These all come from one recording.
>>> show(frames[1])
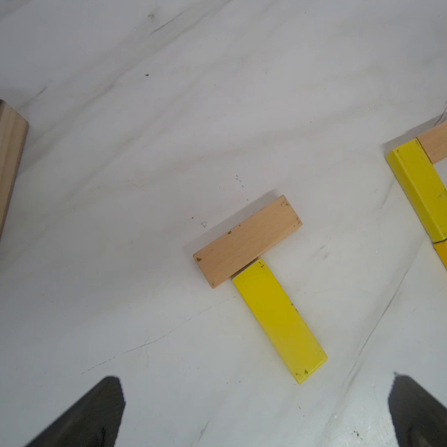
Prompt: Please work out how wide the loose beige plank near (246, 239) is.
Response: 2.9 cm

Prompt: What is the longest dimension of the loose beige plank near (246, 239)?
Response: 8.8 cm

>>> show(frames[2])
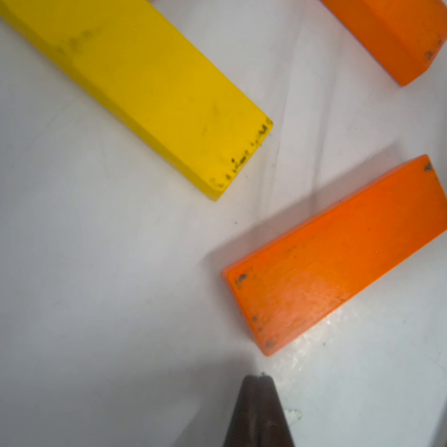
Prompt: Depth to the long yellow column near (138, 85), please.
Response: 8.0 cm

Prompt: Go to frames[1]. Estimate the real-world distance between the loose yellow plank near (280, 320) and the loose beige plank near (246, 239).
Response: 6.4 cm

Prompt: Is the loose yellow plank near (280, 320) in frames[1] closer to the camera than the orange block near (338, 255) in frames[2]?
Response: No

